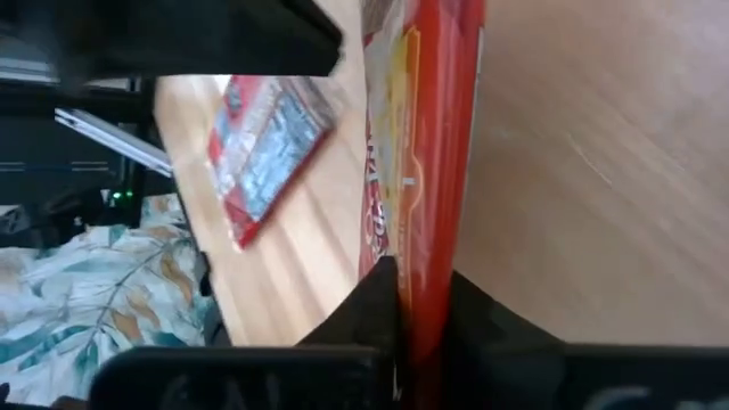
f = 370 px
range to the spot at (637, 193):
10 cm
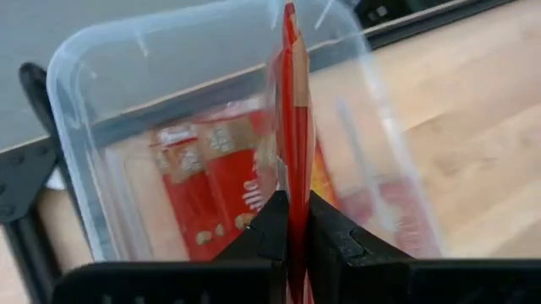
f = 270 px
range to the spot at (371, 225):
31 cm
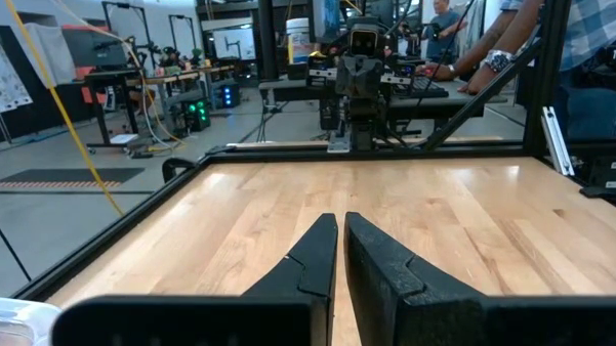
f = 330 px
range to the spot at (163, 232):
49 cm
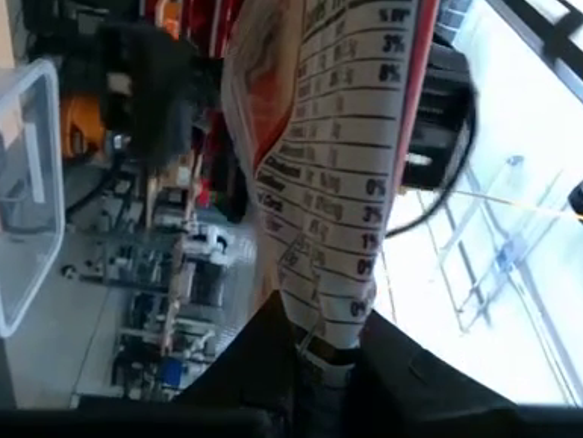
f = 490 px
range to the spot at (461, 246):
414 cm
